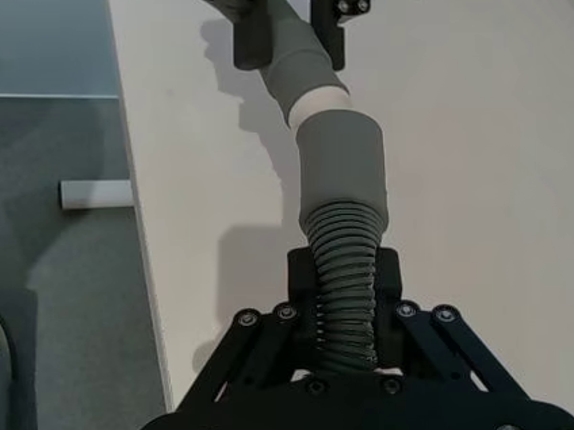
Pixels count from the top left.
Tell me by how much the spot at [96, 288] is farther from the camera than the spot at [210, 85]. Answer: The spot at [96, 288] sits 890 millimeters further back.
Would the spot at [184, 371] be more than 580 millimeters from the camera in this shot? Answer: no
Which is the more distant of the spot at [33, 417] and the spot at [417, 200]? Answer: The spot at [33, 417], it's more distant.
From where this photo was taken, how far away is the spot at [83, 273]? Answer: Its depth is about 1250 millimeters.
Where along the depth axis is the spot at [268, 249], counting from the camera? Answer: It's roughly 304 millimeters from the lens.
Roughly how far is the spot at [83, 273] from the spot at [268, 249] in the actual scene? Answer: About 1054 millimeters apart.
